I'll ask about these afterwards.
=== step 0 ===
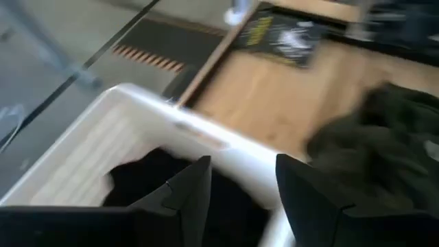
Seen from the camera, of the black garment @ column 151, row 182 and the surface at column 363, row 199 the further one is the black garment @ column 151, row 182.
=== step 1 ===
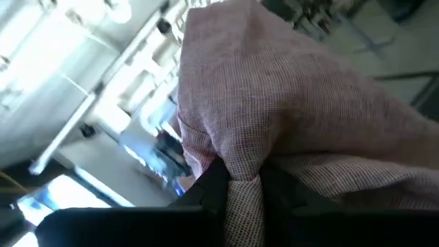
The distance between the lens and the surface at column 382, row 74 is 2595 millimetres.
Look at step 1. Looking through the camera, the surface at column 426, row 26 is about 2507 millimetres away.
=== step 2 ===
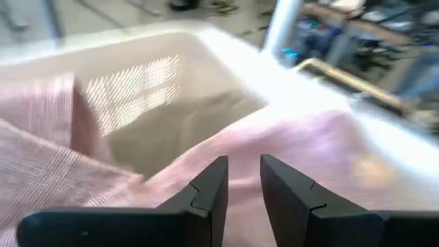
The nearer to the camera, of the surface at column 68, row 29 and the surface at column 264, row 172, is the surface at column 264, row 172.
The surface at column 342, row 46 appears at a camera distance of 2012 millimetres.
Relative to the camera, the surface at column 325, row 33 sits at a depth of 2121 millimetres.
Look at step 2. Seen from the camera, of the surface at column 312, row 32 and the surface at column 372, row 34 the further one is the surface at column 312, row 32.
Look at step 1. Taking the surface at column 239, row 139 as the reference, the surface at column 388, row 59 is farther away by 2617 millimetres.
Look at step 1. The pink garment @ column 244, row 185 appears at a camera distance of 76 millimetres.
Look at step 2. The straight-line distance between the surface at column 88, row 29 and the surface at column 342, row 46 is 2602 millimetres.
